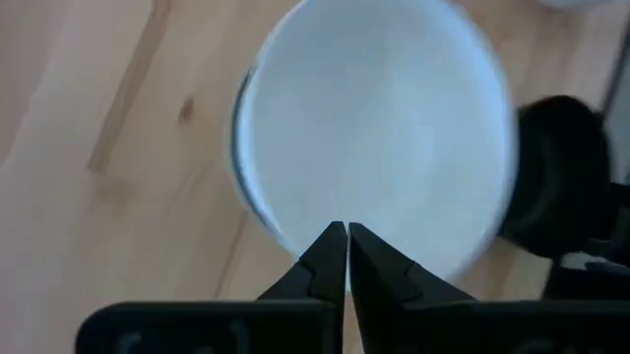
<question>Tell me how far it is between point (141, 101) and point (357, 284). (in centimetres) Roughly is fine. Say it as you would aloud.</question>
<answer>twenty-two centimetres</answer>
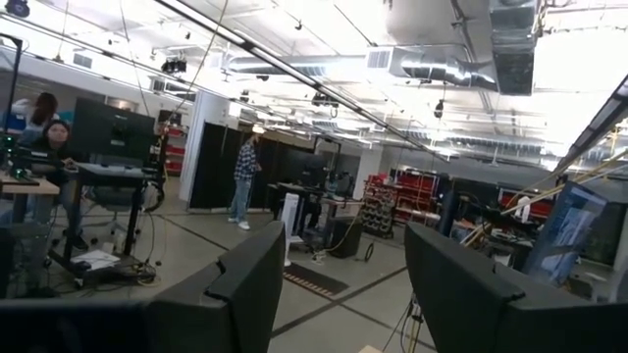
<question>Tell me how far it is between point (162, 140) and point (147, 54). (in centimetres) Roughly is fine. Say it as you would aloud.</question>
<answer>two hundred sixty-nine centimetres</answer>
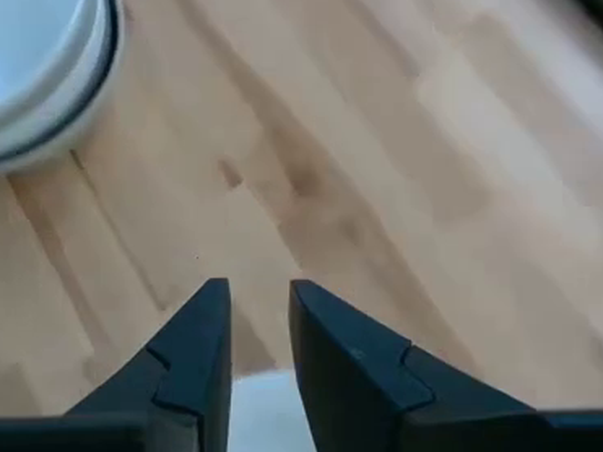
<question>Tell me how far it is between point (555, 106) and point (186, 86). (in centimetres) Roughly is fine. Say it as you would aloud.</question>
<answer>twenty-five centimetres</answer>
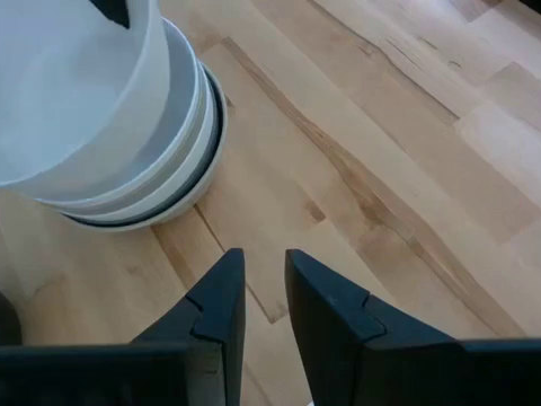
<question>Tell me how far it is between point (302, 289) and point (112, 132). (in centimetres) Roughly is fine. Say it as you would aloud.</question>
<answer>thirteen centimetres</answer>
